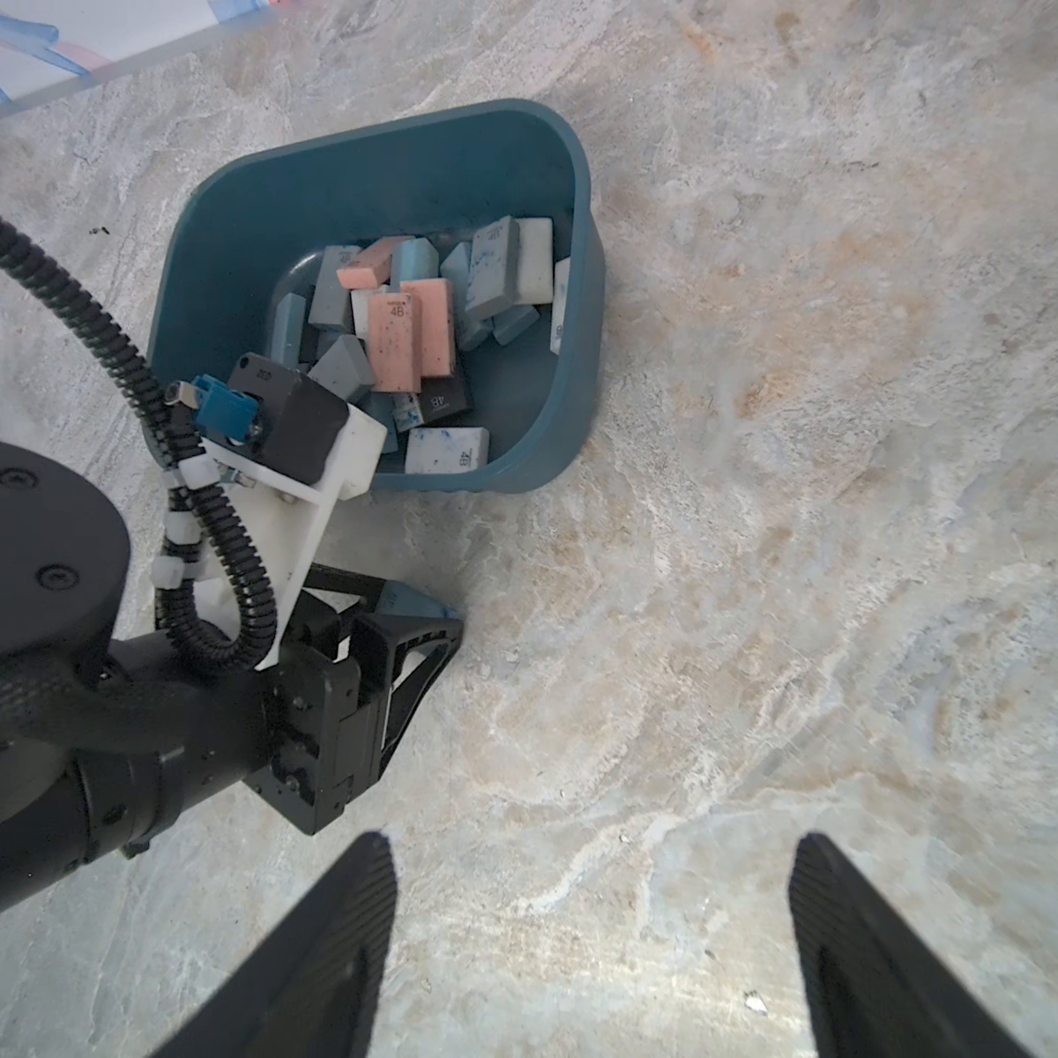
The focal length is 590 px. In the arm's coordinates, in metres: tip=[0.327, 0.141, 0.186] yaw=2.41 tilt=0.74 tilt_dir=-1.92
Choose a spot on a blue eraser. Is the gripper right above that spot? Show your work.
Blue eraser: at (414, 255)
Going straight down, the gripper lands at: (729, 743)
Offset right in the picture ≈ -0.151 m
Offset up in the picture ≈ 0.227 m
Picture right, in the arm's axes = (cos(yaw), sin(yaw)) = (cos(2.41), sin(2.41)) = (-0.744, 0.668)
Picture up, in the arm's axes = (-sin(yaw), cos(yaw)) = (-0.668, -0.744)
Move = offset right · picture right + offset up · picture up = -0.151 · (-0.744, 0.668) + 0.227 · (-0.668, -0.744) = (-0.039, -0.270) m
Target = tip + move = (0.327, 0.141) + (-0.039, -0.270) = (0.288, -0.129) m
Length of the move = √((-0.039)² + (-0.270)²) = 0.273 m
Lined up (within 0.02 m)? 0.273 ≥ 0.02, so no
